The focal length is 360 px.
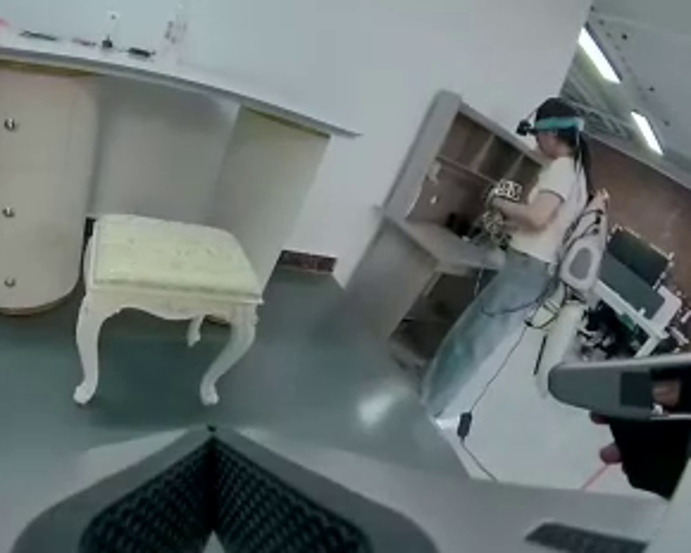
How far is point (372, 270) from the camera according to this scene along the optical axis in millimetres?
1840

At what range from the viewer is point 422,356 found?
223.5 cm

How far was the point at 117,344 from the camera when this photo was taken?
0.857 meters

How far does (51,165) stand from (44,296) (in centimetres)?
40.4

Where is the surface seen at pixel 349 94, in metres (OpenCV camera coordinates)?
(0.048, -0.716, 1.376)

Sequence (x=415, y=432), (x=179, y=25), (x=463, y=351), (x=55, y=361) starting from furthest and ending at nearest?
(x=463, y=351) → (x=415, y=432) → (x=179, y=25) → (x=55, y=361)

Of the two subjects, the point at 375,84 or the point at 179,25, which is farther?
the point at 375,84

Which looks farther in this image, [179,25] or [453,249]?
[453,249]

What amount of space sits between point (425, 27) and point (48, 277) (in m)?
1.677

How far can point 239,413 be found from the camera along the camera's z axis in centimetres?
91.5

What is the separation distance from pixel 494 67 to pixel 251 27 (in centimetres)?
123.1

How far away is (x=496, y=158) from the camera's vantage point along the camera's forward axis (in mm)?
1861

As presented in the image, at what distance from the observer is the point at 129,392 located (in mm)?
767

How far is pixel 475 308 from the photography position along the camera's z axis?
1.555m

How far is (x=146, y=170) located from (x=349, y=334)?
1.030 metres

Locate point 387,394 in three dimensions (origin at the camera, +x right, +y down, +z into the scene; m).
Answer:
(0.160, 0.416, 1.317)

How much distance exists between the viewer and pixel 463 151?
1.745 metres
